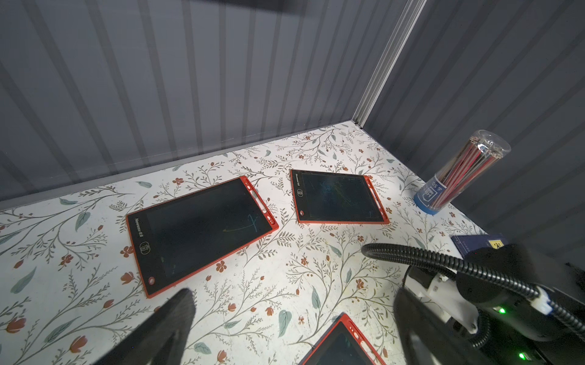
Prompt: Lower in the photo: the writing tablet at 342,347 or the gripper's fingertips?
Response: the writing tablet at 342,347

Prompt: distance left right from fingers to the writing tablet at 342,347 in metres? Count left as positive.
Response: -0.072

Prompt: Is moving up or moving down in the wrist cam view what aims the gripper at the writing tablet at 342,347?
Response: down

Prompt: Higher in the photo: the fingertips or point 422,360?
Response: the fingertips

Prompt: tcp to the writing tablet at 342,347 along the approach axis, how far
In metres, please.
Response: 0.100

